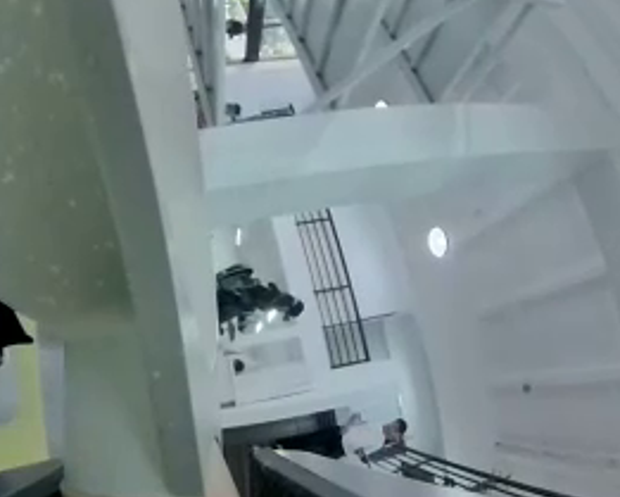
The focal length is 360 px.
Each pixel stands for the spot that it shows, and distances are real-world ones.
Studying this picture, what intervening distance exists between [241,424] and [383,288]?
466.6cm

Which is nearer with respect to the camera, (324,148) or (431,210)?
(324,148)

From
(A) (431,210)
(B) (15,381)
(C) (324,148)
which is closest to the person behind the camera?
(B) (15,381)

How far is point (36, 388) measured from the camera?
26.9cm

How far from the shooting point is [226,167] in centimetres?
96.6

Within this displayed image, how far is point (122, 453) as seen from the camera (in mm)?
53

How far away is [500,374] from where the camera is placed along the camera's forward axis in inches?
231.06

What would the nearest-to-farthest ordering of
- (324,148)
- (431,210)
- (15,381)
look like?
(15,381) < (324,148) < (431,210)

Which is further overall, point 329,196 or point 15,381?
point 329,196

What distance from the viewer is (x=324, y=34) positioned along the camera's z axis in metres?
1.213

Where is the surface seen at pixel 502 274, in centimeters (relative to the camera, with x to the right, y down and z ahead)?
(301.4, 36.2, 575.2)

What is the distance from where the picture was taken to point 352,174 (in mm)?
1100

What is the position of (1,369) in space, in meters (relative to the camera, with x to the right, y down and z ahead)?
(-0.161, 0.066, 0.138)

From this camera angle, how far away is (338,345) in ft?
20.506

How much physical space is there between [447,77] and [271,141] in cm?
74.6

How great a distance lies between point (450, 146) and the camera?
1.186 m

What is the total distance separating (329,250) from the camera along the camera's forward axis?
6.580m

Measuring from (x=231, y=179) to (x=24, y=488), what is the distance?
953 millimetres

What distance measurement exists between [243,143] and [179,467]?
1.018 metres

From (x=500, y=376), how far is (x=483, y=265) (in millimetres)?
1813

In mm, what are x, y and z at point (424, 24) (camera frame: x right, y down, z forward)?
(338, -595, 949)

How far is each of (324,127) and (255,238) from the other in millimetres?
5242
